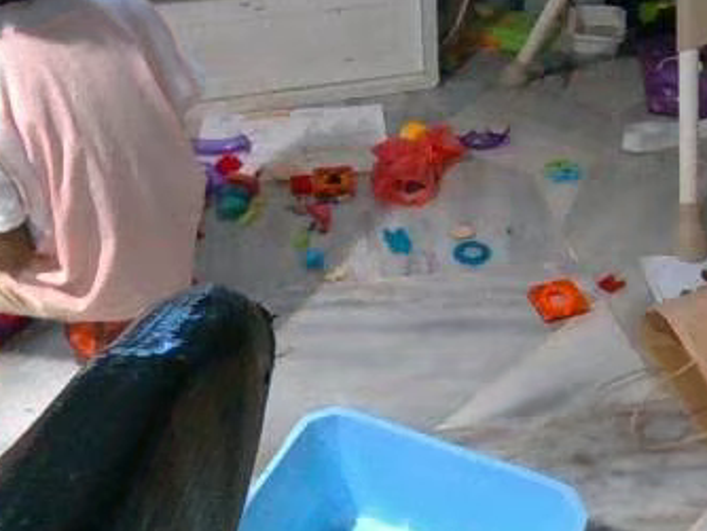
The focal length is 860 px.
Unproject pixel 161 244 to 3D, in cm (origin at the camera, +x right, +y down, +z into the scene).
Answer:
(-21.8, -2.5, 103.6)

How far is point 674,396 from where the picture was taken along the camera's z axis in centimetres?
106.3

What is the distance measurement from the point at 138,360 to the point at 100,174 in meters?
0.897

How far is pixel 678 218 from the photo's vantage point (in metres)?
1.288

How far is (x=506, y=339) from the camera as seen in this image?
47.25 inches

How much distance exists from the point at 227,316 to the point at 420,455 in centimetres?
81.0

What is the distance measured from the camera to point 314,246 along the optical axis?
1.400 metres

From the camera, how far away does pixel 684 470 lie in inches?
38.62

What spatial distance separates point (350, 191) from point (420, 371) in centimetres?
43.2

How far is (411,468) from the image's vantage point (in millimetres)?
898

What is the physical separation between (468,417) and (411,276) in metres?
0.292

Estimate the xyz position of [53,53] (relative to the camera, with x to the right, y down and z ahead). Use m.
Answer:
(-0.293, -0.210, 0.904)

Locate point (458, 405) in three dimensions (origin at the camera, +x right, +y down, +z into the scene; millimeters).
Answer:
(138, 183, 1126)

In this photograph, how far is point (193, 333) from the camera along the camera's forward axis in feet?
0.283

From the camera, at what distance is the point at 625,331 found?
1.183 metres

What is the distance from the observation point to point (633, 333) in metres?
1.178

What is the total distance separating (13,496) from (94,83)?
2.985ft

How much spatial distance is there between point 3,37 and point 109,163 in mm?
152
